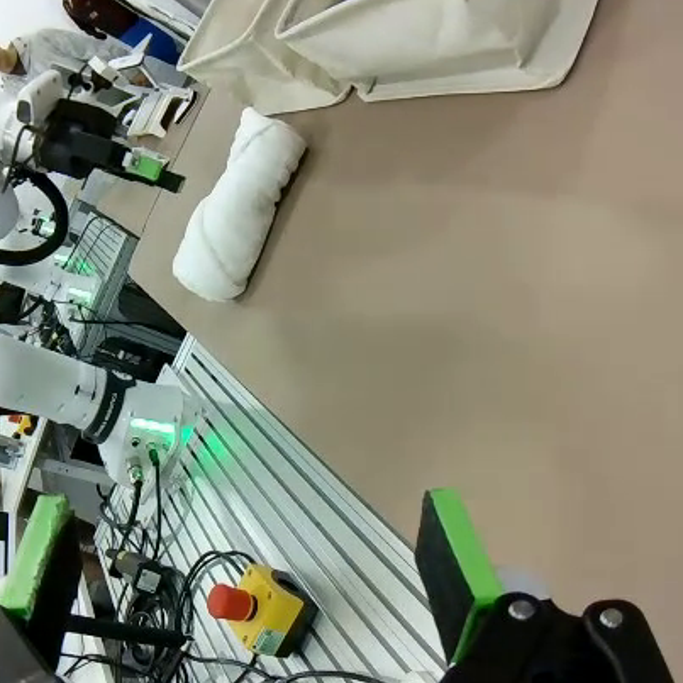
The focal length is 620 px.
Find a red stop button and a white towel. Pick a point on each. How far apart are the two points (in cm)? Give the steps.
Red stop button: at (233, 604), depth: about 60.2 cm
White towel: at (238, 204), depth: about 64.0 cm
Difference in the image plane: about 41.8 cm
Depth difference = 64.0 - 60.2 = 3.8 cm
Straight-line distance = sqrt(difference in the image plane^2 + depth difference^2) = sqrt(41.8^2 + 3.8^2) = 42.0 cm
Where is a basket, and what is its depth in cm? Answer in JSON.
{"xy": [444, 49], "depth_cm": 40.2}
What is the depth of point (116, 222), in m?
2.294
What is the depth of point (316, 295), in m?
0.556
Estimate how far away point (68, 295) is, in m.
2.020
